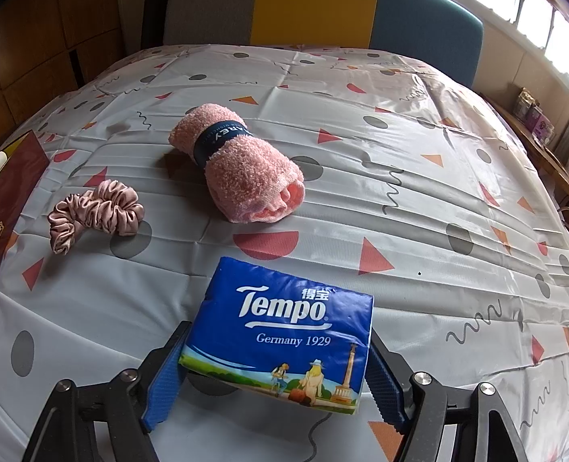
Q1. Say whether the scrunchie at (94, 213) is located less than 0.3 m from the camera that shot this. Return JSON.
A1. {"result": true}

Q2. Looking at this photo, is the tablecloth at (439, 203) or the pink towel roll at (243, 171) farther from where the picture was taken? Return JSON.
A2. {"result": "tablecloth"}

Q3. quick check: the surface at (341, 361) or the surface at (128, 134) closer to cam? Return JSON.
A3. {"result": "surface at (341, 361)"}

Q4. Ranking the blue tissue pack at (282, 336) and the surface at (225, 184) by distance from the camera, which comes out farther? Return JSON.
A4. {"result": "surface at (225, 184)"}

Q5. Figure out whether the surface at (163, 70) or the surface at (270, 196) is nearer the camera. Return JSON.
A5. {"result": "surface at (270, 196)"}

Q6. What distance separates the surface at (410, 204) from the camera (metres)? Return JSON.
A6. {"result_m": 0.179}

